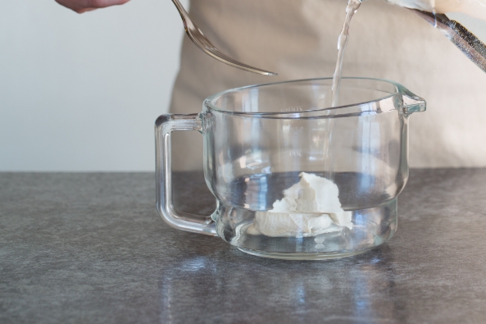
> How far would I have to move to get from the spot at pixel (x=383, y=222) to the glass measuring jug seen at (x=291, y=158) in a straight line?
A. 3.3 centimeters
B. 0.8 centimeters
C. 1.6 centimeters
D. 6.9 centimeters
D
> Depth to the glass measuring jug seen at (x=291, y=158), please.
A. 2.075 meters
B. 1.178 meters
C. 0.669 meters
C
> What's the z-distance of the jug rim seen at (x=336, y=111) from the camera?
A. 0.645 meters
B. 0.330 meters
A
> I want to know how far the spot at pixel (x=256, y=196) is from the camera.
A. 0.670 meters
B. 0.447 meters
A
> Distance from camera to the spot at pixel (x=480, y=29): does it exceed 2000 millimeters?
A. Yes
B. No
B
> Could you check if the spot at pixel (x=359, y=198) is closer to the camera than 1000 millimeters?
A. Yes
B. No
A
